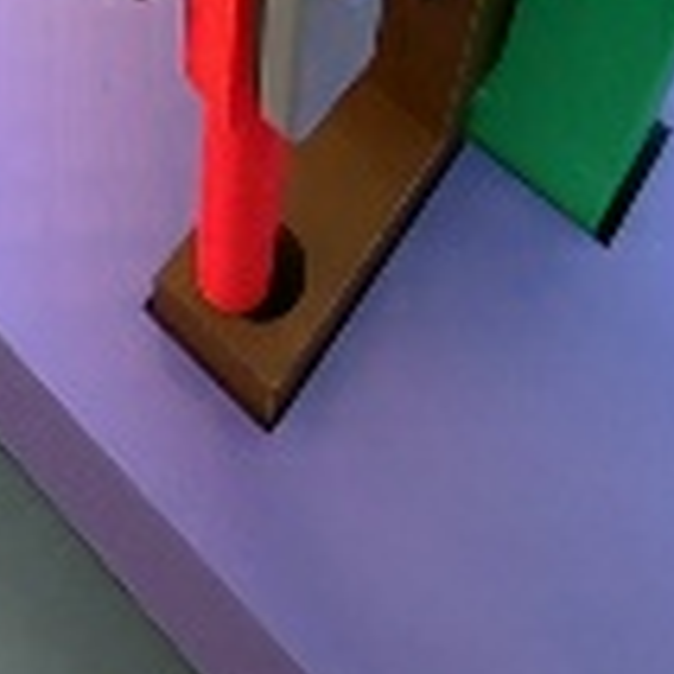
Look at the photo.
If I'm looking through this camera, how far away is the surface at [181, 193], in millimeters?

Maybe 215 mm.

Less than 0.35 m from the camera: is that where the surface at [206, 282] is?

Yes.

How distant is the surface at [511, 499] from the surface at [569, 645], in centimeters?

My estimate is 2.2 cm.

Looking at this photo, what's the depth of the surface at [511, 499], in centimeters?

That's 19.9 cm.

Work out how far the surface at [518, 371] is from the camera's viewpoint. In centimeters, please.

About 21.0 cm from the camera.

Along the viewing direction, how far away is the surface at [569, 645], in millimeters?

Approximately 189 mm.

